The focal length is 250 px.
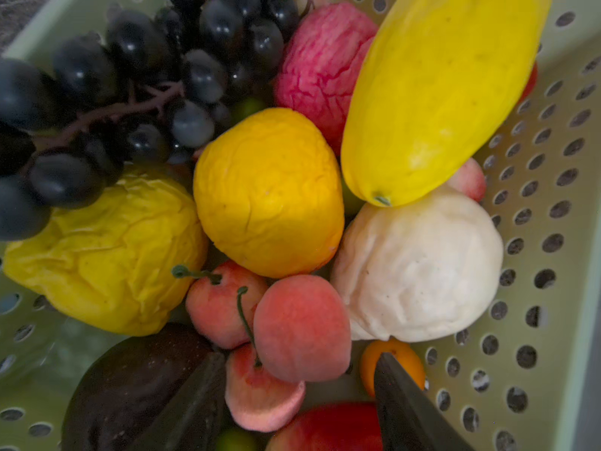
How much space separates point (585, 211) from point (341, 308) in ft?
0.329

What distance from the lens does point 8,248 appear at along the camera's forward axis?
0.282 feet

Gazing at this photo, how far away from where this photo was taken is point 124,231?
0.302 feet

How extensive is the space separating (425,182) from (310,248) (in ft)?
0.159

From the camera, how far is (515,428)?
93mm

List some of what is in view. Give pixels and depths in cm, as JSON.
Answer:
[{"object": "green basket", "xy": [565, 218], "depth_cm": 10.3}, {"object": "pink peaches", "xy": [300, 328], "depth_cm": 9.2}]

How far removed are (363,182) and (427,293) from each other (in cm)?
4.9

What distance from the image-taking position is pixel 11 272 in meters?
0.085

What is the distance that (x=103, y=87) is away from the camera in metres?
0.079

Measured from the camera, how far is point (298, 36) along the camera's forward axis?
11.9 centimetres

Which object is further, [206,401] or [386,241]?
[386,241]

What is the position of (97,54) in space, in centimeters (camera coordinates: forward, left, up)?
(7.7, 6.3, 4.9)

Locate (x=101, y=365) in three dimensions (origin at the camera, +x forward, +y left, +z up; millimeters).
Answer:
(100, 79, -52)

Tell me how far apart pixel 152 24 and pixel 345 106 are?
0.258 ft

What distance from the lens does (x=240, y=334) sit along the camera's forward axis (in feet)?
0.377

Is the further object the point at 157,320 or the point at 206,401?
the point at 157,320

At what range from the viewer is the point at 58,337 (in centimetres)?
13.1

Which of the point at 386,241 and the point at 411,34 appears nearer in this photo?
the point at 411,34
